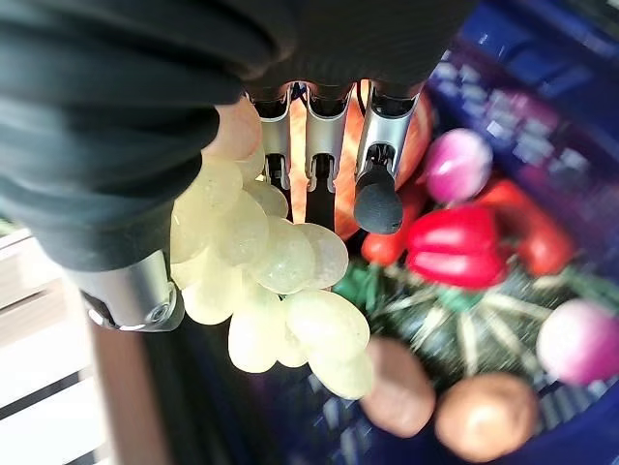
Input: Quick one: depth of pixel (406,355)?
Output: 33.1cm.
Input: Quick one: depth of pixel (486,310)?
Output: 30.4cm.
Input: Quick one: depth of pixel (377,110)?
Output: 10.7cm.
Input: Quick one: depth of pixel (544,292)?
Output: 28.3cm.
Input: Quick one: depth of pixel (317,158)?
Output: 13.9cm.
